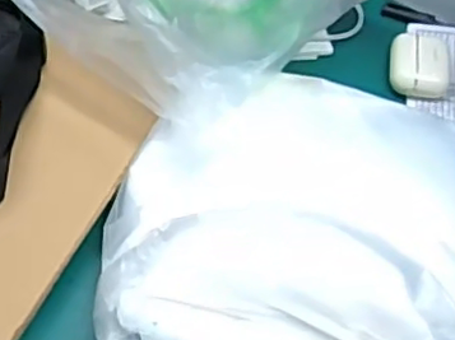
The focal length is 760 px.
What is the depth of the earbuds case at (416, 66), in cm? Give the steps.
Endpoints: (419, 33), (419, 99)
True size: about 5.0 cm
Size in the image = 99 - 33 = 66 px
Depth = focal length * true size / size in the image = 760 * 5.0 / 66 = 57.6 cm
